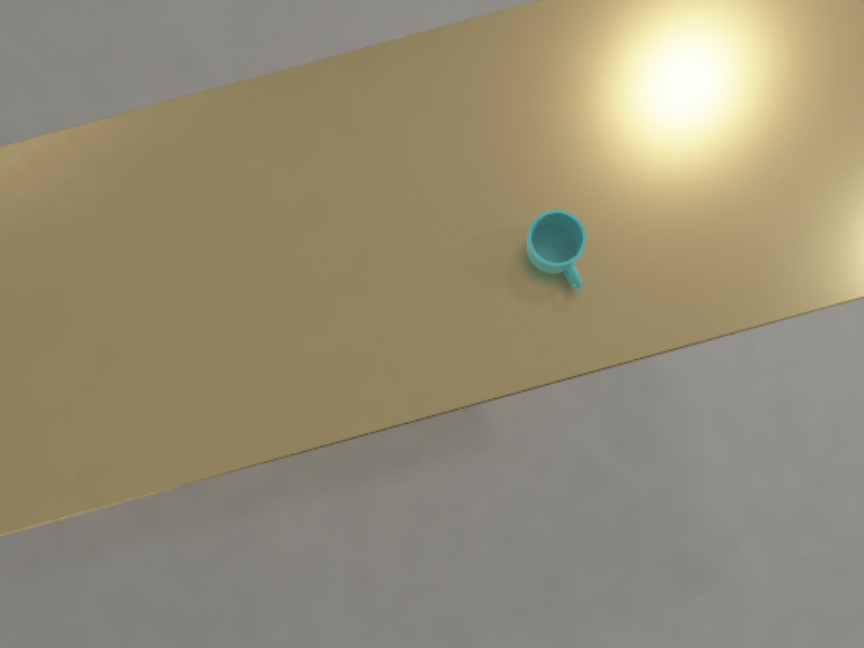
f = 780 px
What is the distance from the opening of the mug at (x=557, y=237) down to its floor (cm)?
approximately 5.1 cm

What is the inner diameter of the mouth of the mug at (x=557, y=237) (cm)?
approximately 6.3 cm

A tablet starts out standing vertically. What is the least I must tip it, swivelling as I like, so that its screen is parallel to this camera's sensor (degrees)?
approximately 82°

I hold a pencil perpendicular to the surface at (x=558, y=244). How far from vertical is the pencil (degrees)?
approximately 0°

